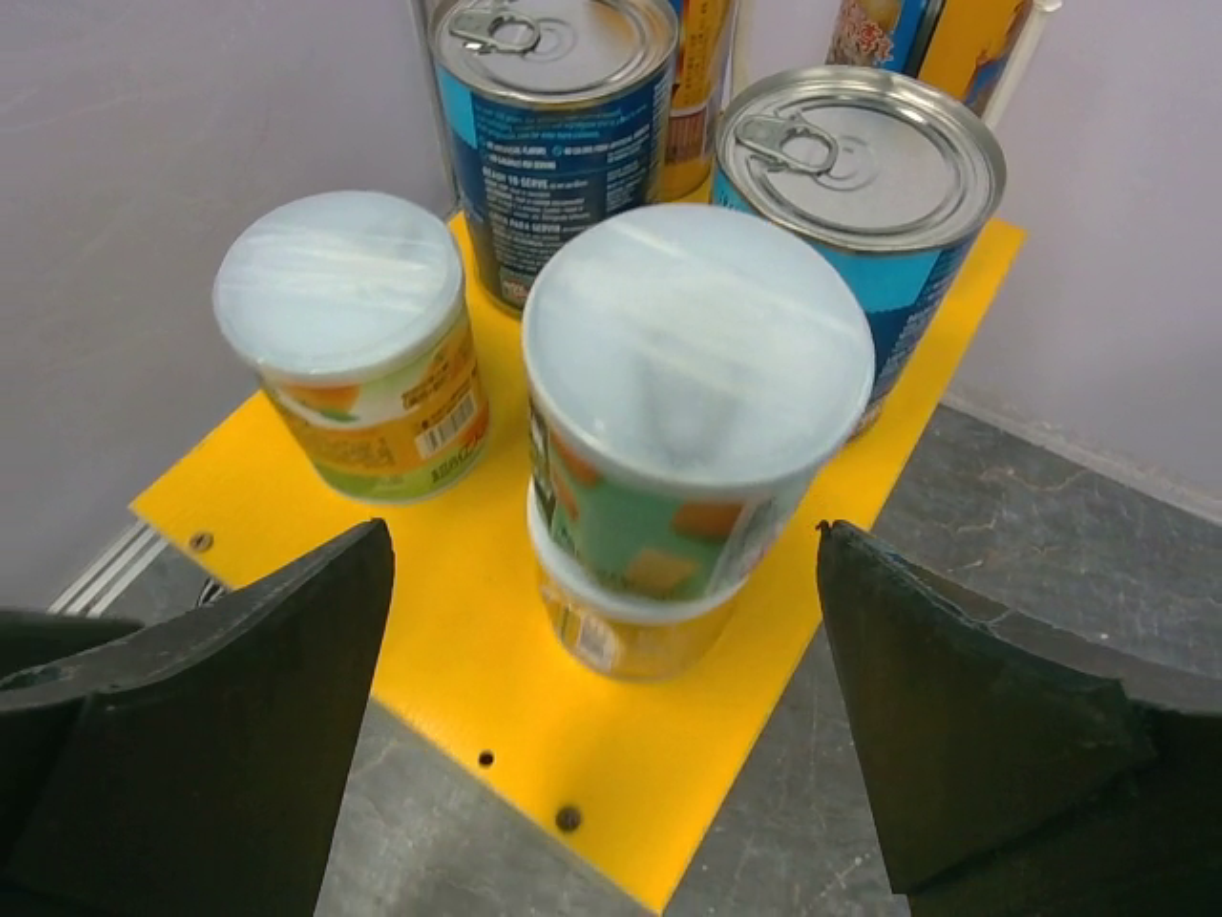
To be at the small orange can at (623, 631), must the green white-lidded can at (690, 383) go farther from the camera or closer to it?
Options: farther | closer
farther
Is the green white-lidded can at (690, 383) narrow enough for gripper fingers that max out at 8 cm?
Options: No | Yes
Yes
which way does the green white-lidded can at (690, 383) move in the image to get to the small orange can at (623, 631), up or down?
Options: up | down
down
